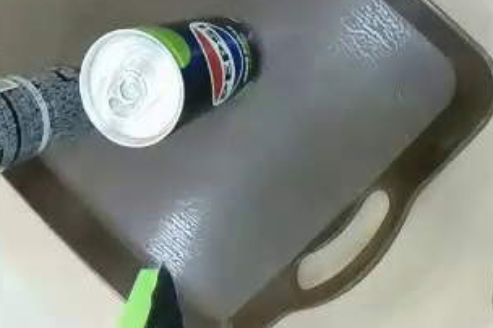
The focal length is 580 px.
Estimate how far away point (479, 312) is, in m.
0.369
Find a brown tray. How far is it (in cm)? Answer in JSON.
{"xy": [373, 90], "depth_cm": 34.6}
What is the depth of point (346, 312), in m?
0.388
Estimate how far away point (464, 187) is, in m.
0.352
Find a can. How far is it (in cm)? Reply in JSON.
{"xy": [150, 78], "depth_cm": 24.5}
